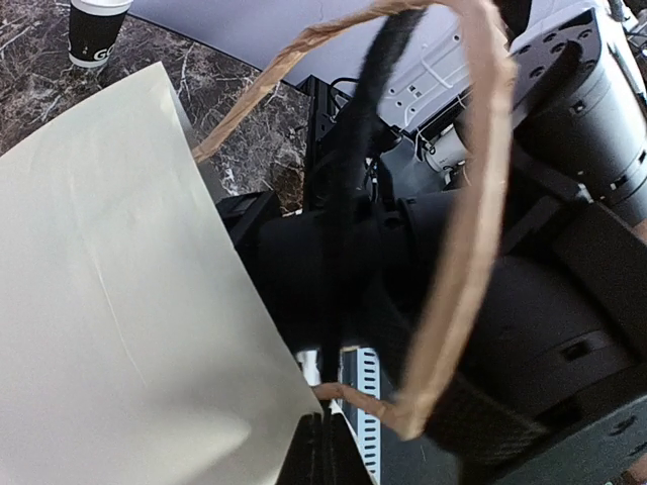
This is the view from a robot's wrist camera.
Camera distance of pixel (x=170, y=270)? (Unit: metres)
roughly 0.100 m

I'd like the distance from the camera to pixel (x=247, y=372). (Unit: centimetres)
roughly 10.0 cm

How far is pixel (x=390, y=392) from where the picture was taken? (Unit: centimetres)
roughly 42.6 cm

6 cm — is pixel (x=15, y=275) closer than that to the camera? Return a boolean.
false

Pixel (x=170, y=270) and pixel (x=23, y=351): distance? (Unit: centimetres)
roughly 6.4 cm

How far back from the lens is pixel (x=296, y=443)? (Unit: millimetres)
roughly 73 mm

